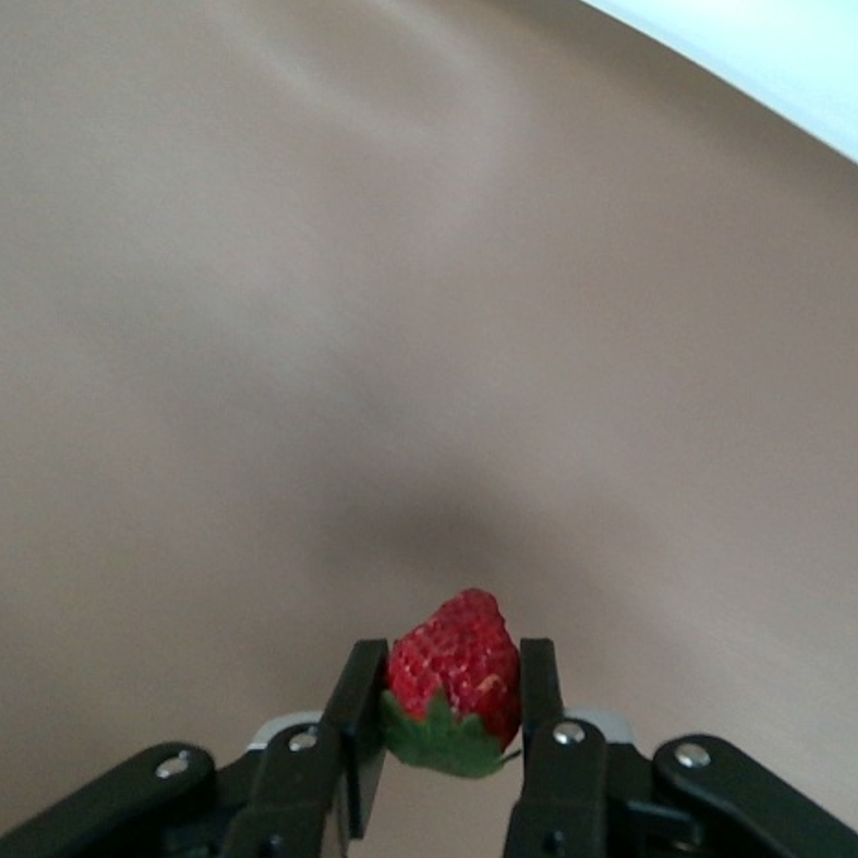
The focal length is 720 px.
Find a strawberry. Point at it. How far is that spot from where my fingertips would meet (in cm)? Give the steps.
Where the fingertips would meet: pixel (453, 678), depth: about 16.4 cm
Strawberry: pixel (452, 674), depth: about 13.9 cm
Forward = object depth - fingertip depth = 13.9 - 16.4 = -2.5 cm
Right of the fingertips: about 0.1 cm
Down from the fingertips: about -1.0 cm
Distance = sqrt(forward^2 + right^2 + down^2) = sqrt((-2.5)^2 + 0.1^2 + (-1.0)^2) = 2.7 cm
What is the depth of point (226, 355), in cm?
31.6
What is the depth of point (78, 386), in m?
0.321
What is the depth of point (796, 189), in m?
0.302
